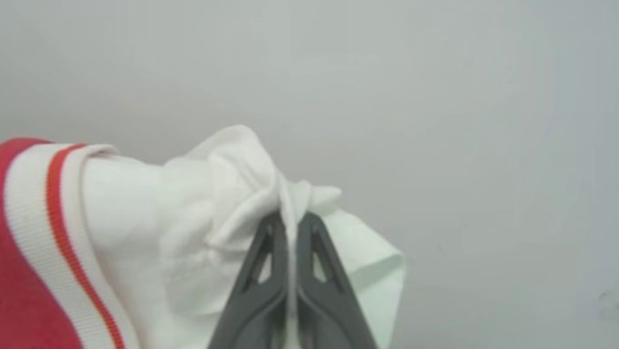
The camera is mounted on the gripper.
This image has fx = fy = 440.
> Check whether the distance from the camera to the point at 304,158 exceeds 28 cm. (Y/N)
Y
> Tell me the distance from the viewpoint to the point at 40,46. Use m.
0.370 m
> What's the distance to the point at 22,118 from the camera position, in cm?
40.7 cm
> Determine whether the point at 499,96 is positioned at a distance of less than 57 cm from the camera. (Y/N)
Y
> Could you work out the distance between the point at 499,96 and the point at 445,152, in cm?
6.2 cm
